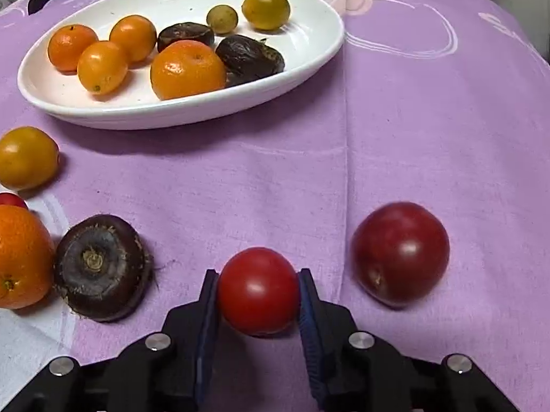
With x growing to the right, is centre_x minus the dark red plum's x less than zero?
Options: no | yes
yes
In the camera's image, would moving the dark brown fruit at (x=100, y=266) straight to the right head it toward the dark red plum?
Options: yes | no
yes
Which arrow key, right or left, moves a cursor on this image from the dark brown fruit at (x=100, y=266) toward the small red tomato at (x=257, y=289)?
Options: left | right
right
